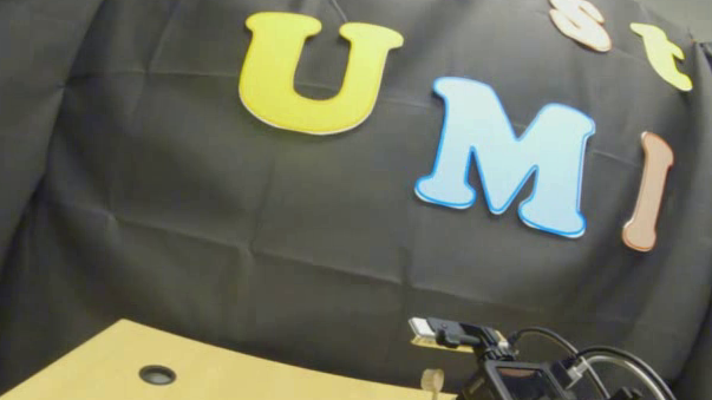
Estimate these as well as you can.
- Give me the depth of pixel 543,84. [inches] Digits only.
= 32.9
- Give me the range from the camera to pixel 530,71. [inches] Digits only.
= 33.1
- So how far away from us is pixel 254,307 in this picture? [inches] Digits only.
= 31.2
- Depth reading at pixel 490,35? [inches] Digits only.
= 33.5
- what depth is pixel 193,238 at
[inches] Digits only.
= 31.6
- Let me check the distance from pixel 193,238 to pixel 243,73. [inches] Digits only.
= 18.2
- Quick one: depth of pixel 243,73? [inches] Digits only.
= 32.9
